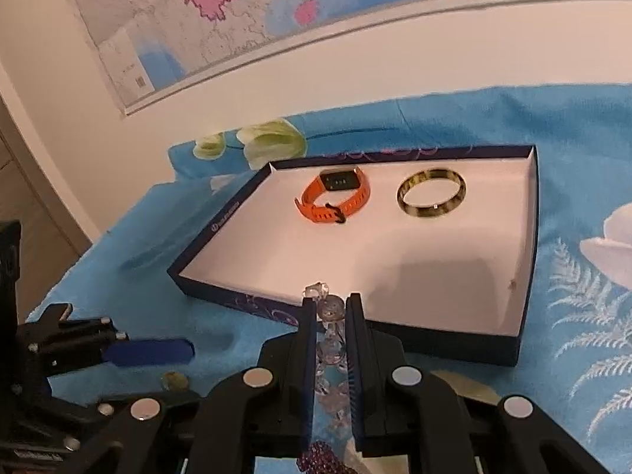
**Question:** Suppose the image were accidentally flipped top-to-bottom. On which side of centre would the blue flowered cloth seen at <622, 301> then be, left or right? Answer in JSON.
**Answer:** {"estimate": "right"}

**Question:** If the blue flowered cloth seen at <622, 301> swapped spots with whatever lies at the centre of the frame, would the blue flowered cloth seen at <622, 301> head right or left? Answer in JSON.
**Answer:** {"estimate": "left"}

